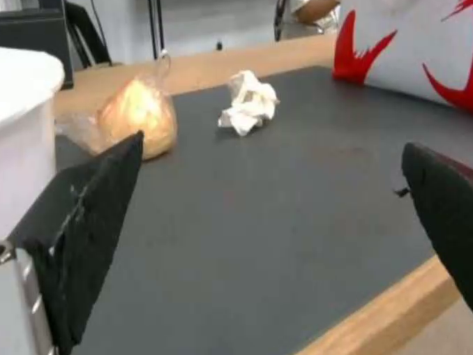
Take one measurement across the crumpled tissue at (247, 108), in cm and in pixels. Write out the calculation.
Actual span ≈ 6.7 cm
Edges: (237, 134), (259, 79)
Span in pixels = √((259 - 237)² + (134 - 79)²) = 59 px
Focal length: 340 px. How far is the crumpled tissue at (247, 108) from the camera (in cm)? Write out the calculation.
Depth = focal length × actual span / span in pixels = 340 × 6.7 / 59 = 38.6 cm
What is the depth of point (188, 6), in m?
2.98
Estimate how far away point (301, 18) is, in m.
2.13
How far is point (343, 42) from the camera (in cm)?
52.8
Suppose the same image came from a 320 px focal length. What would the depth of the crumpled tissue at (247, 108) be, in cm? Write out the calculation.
Depth = focal length × actual span / span in pixels = 320 × 6.7 / 59 = 36.3 cm
